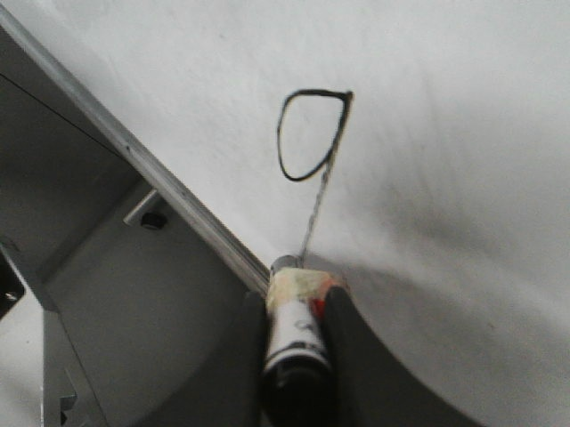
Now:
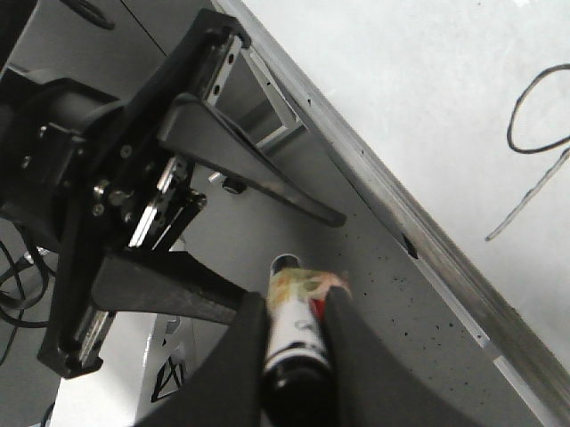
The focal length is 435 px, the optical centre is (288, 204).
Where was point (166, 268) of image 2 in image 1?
moved
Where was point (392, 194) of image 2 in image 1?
[216, 234]
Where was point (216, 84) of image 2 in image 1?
moved
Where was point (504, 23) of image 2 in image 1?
[246, 55]
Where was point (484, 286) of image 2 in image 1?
hidden
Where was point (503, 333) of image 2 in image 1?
hidden
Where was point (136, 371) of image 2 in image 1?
out of view
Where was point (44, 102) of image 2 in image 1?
moved
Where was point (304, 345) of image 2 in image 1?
moved
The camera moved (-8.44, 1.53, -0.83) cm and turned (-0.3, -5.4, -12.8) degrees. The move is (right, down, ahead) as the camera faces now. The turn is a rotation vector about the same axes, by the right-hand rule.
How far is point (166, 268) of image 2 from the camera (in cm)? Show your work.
Match in image 1: it moved, so can't triangulate
Estimated depth ≈ 16.0 cm
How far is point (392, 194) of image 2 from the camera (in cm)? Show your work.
Match in image 1: (216, 234)
Lens distortion: small
Without the rotation = (216, 234) rotated by (0.3, 5.4, 12.8) degrees = (253, 219)
Parallax in x = 253 - 392 = -139 px
Pixels from centre = 253 - 288 = -35 px
Depth = (focal length × move right - pixels from centre × move ahead) / parallax = (435 × (-8.44) - (-35) × (-0.83)) / (-139) = (-3671.4 - 29.05) / (-139) = -3700.45 / (-139) = 26.6 cm
